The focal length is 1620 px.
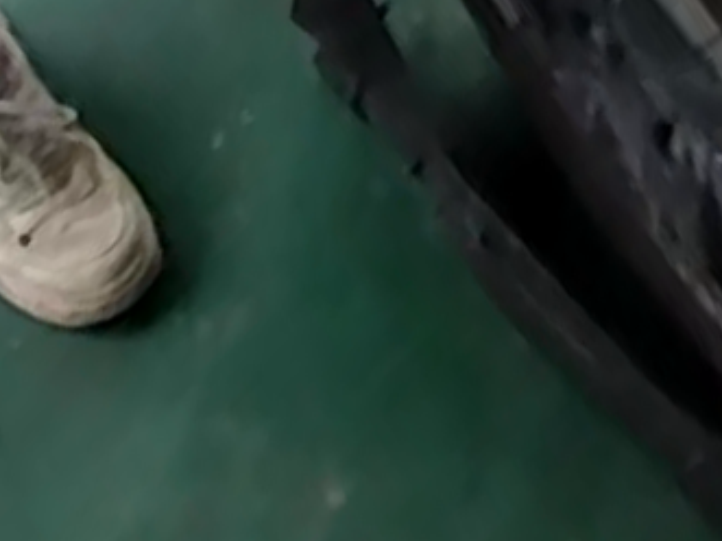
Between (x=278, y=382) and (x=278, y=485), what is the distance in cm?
6.2

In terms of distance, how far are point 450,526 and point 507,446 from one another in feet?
0.189

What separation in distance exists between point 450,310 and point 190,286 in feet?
0.550

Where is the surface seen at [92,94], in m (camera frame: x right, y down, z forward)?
(-0.170, -0.112, 1.039)

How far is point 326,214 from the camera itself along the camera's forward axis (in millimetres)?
1023

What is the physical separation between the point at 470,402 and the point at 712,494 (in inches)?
6.29

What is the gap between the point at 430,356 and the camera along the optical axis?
0.988 metres

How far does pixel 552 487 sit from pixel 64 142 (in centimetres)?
36.1

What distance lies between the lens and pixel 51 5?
1069 mm

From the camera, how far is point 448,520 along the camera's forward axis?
96.0 centimetres

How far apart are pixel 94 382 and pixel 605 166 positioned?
0.342 m

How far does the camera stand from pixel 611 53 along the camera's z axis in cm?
75.2

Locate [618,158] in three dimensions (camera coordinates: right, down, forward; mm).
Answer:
(148, -65, 922)

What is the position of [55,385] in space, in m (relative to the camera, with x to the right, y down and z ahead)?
(-0.187, 0.070, 1.018)

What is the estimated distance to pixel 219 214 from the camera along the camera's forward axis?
1.035 metres

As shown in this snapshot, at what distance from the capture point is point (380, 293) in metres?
1.006

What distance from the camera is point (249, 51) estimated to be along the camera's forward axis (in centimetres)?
106.4

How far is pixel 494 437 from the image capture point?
969 mm
